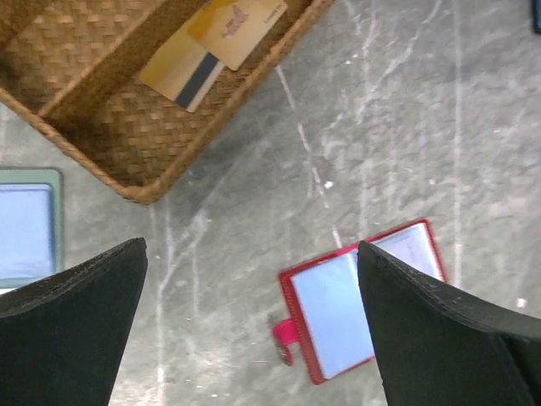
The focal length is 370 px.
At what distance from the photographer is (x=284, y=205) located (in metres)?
0.330

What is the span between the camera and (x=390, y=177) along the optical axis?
0.356 meters

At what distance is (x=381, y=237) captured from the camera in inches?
13.64

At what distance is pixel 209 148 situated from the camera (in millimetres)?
318

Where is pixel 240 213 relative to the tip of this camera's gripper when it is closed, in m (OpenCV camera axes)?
(-0.018, -0.009, 0.171)

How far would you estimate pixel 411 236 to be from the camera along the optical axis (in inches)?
13.46

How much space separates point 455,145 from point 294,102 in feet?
0.574

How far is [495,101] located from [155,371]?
0.428 metres

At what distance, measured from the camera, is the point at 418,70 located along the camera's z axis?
0.373m

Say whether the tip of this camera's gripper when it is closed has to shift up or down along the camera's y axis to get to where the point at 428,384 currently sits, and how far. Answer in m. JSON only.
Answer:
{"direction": "down", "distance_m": 0.024}

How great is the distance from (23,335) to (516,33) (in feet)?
1.677

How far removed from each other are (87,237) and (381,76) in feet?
1.009

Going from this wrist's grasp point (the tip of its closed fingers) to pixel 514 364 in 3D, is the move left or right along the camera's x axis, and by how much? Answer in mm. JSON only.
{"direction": "right", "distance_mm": 46}

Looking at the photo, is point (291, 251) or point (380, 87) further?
point (380, 87)

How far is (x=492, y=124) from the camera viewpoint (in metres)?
0.389

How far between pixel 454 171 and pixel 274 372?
264mm

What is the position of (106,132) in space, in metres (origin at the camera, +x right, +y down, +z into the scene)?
(-0.135, -0.058, 0.298)

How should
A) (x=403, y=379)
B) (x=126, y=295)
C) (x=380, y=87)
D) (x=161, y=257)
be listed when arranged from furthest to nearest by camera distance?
1. (x=380, y=87)
2. (x=161, y=257)
3. (x=126, y=295)
4. (x=403, y=379)

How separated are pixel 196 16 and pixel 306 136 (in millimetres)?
143

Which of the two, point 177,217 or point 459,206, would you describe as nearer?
point 177,217

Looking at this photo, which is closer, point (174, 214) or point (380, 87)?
point (174, 214)

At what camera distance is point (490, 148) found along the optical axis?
38.6 cm

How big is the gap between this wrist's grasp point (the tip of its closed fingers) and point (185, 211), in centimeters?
17.3

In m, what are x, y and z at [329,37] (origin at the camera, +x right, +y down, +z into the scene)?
(0.056, -0.159, 0.352)

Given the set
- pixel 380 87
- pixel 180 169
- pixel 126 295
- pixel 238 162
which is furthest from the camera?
pixel 380 87

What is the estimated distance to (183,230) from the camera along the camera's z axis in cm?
30.8

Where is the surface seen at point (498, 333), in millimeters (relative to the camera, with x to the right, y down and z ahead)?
(38, 22, 61)
